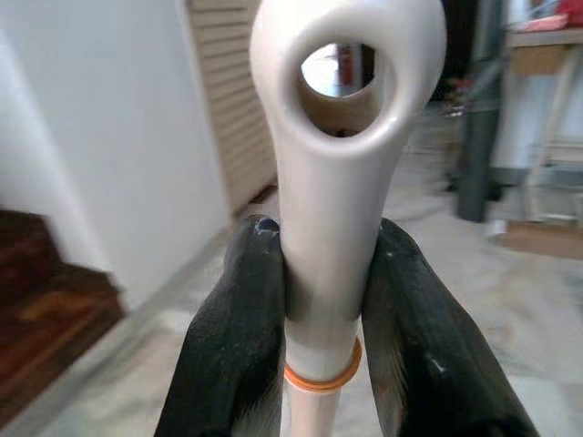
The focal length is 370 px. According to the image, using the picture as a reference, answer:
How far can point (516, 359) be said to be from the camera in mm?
880

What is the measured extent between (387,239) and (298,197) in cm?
2.5

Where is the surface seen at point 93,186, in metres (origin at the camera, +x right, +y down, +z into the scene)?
(-0.480, -0.071, 0.881)

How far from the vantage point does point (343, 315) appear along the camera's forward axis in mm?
88

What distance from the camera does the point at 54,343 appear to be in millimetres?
843

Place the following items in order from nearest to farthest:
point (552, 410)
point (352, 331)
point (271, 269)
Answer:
point (271, 269) < point (352, 331) < point (552, 410)

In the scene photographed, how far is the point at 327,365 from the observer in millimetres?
102

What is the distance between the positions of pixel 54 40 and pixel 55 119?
16.9 centimetres

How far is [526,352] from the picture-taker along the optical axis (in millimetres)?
891

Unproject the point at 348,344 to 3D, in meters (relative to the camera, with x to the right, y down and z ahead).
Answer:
(0.014, 0.034, 0.098)

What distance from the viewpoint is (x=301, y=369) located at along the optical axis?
4.04 inches

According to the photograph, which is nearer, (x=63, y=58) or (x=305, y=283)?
(x=305, y=283)

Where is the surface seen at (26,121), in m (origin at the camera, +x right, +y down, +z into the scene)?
(-0.604, -0.213, 0.832)

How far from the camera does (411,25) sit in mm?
70

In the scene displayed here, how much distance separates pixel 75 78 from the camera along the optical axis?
0.831m

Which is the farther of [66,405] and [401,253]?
[66,405]

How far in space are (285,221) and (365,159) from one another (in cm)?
2.3

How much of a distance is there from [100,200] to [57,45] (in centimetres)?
35.0

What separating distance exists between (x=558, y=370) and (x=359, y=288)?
103.2cm

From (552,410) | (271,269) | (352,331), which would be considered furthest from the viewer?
(552,410)

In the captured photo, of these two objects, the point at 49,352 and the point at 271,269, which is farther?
the point at 49,352

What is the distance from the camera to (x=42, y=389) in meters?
0.818

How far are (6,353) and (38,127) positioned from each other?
511 millimetres
